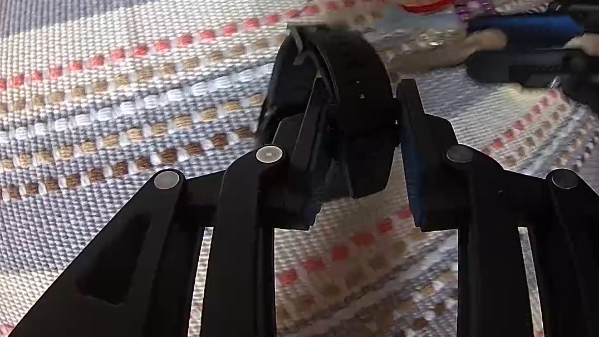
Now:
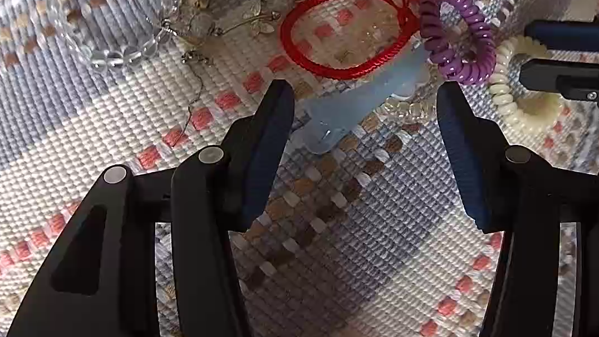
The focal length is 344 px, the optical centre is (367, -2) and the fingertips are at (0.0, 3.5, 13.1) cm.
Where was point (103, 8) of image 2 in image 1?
out of view
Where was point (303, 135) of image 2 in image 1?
[372, 35]
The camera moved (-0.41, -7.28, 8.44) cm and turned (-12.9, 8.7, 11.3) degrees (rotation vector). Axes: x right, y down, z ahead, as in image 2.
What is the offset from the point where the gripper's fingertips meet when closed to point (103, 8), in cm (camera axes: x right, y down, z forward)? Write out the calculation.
Same point in image 1: out of view, so can't triangulate
Depth by eye ≈ 11.3 cm
Right of the camera ≈ -11.1 cm
Down from the camera ≈ 0.4 cm
From the fingertips = (right, down, depth) − fingertips = (-11.1, 0.4, 11.3) − (0.0, 3.5, 13.1) = (-11.1, -3.1, -1.8) cm
Between the fingers? no
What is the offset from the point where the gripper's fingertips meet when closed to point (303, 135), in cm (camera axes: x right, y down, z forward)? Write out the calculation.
Same point in image 1: (372, 35)
Lens distortion: small
With the camera's turn undone = (372, 35) rotated by (12.9, -8.7, -11.3) degrees = (319, -39)
Parallax in y = -39 − 135 = -174 px
Pixels from centre = -39 − (-2) = -37 px
Depth = (focal length × move down − pixels from centre × move ahead) ÷ parallax = (344 × (-7.28) − (-37) × 8.44) ÷ (-174) = (-2504.32 − (-312.28)) ÷ (-174) = -2192.04 ÷ (-174) = 12.6 cm
Right of the camera ≈ -2.5 cm
Down from the camera ≈ 5.4 cm
From the fingertips = (right, down, depth) − fingertips = (-2.5, 5.4, 12.6) − (0.0, 3.5, 13.1) = (-2.5, 1.9, -0.5) cm
Between the fingers? maybe
